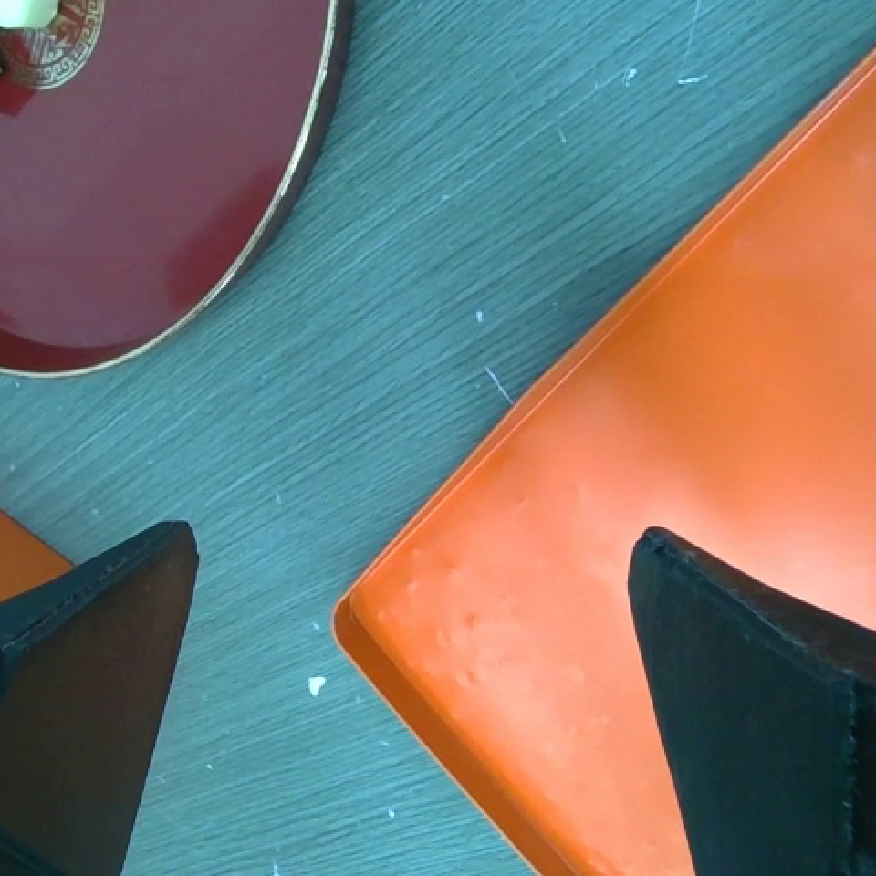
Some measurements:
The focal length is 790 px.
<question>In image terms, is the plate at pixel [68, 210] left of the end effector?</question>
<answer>yes</answer>
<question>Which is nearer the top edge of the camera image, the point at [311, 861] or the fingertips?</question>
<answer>The fingertips are nearer the top of the camera image than the point at [311, 861].</answer>
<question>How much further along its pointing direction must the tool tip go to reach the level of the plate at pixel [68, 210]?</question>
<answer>Close to 20.7 cm.</answer>
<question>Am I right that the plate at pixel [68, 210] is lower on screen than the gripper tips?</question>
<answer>No.</answer>
